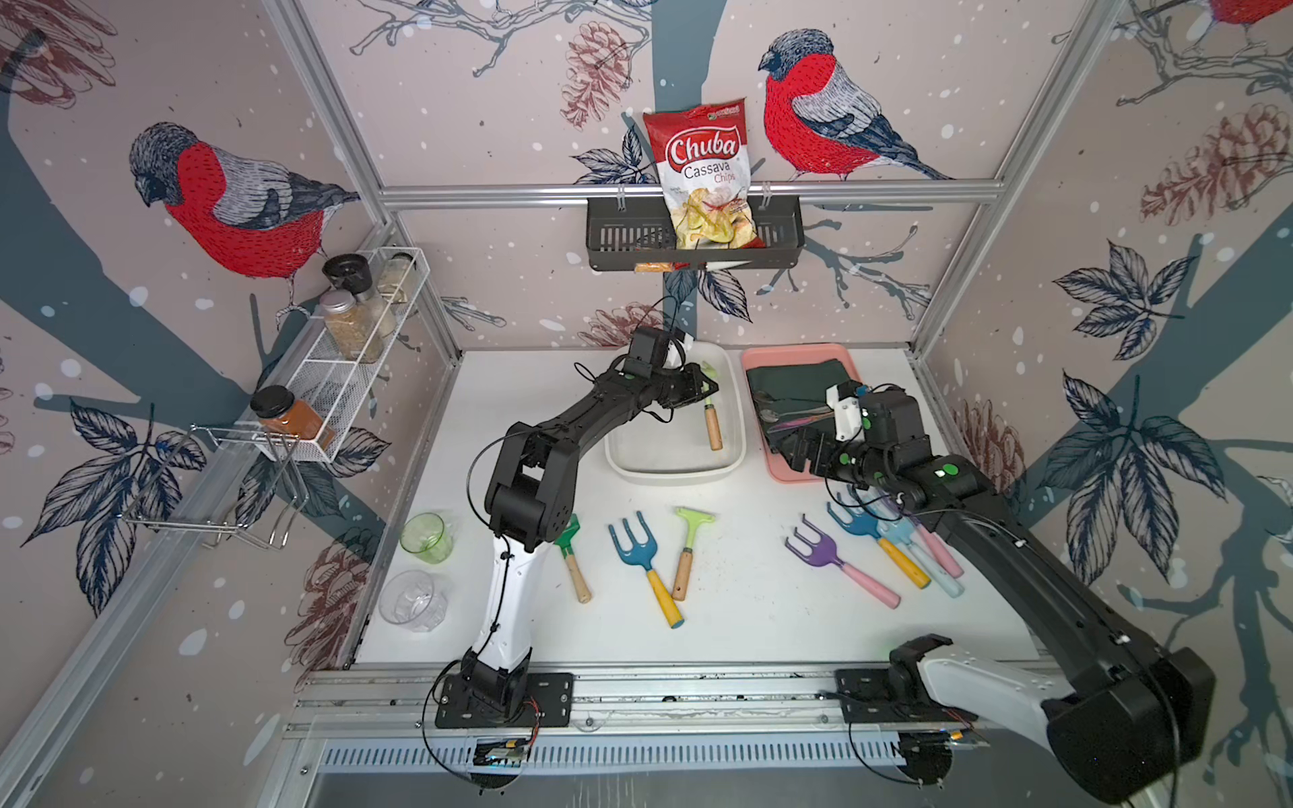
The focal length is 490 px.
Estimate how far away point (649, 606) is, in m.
0.845
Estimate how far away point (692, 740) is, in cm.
72.4
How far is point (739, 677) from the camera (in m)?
0.780
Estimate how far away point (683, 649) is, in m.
0.813
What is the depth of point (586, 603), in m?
0.831
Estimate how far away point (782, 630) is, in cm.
81.9
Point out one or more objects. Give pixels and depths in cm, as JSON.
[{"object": "silver spoon", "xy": [768, 415], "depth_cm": 106.9}, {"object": "aluminium front rail", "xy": [609, 703], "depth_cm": 75.7}]
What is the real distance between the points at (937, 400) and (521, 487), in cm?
103.4
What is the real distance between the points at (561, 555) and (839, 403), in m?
0.552
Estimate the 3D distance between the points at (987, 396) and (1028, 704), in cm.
71.3
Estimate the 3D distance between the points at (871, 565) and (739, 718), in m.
0.355
